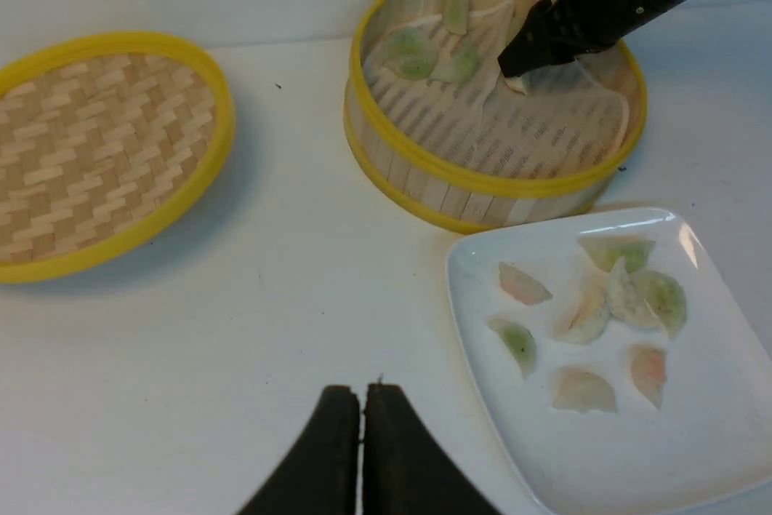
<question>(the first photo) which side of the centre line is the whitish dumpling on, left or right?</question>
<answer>right</answer>
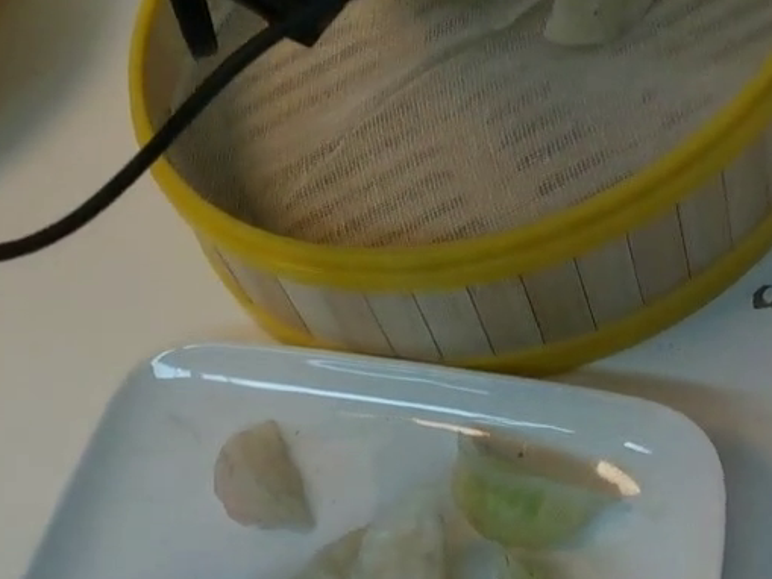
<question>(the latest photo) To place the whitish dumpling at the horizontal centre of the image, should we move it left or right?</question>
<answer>right</answer>
